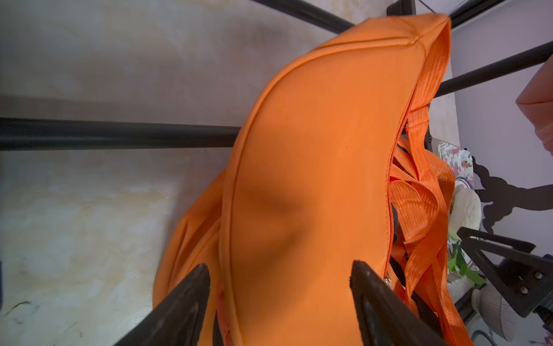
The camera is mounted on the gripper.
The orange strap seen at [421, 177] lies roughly 268 millimetres from the fingertips.
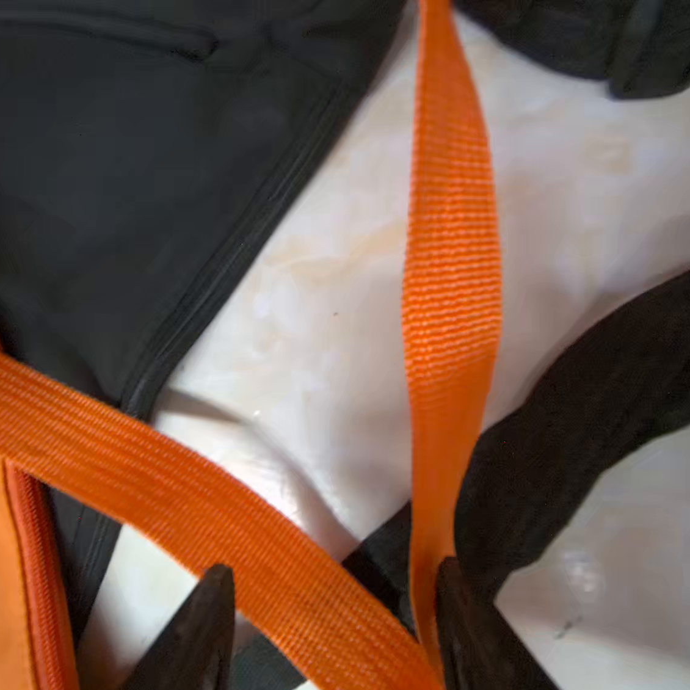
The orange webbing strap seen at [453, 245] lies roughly 83 millimetres from the fingertips.
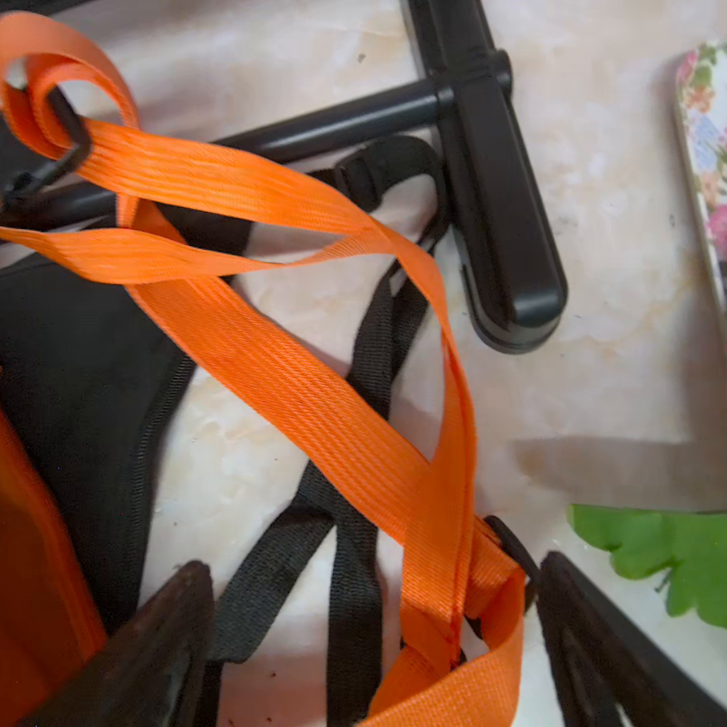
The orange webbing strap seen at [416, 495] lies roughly 82 millimetres from the fingertips.
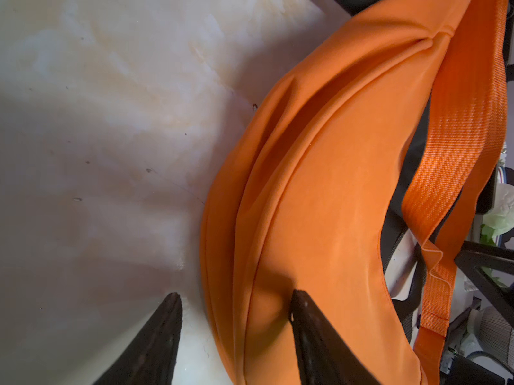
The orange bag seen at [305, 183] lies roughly 60 millimetres from the fingertips.
